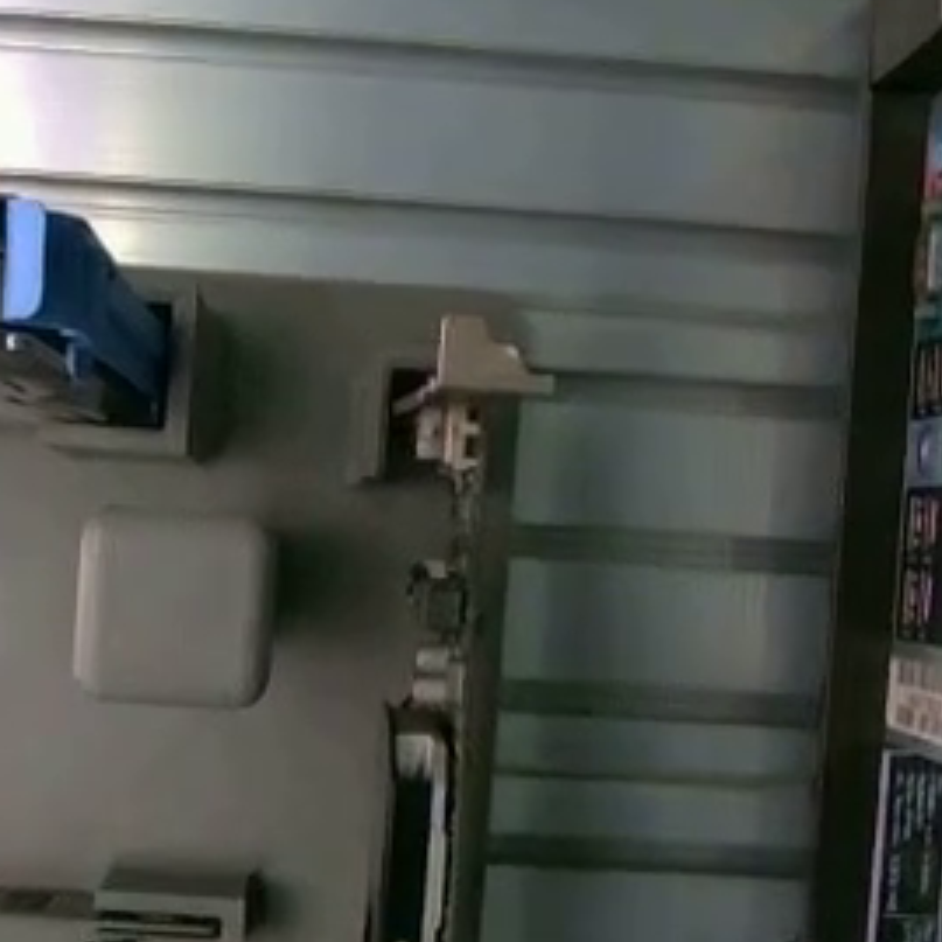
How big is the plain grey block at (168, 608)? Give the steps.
Actual span ≈ 2.9 cm
Opposite edges: (77, 602), (272, 615)
Apparent span = sqrt((272 - 77)^2 + (615 - 602)^2) = 195 px
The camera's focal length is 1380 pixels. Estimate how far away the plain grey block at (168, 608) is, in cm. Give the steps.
Distance from the camera = focal length * actual span / apparent span = 1380 * 2.9 / 195 = 20.5 cm
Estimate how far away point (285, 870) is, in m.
0.350
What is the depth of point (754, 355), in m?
0.350
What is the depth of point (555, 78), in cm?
34.7
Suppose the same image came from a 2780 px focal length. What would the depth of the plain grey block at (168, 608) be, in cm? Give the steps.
Distance from the camera = focal length * actual span / apparent span = 2780 * 2.9 / 195 = 41.3 cm
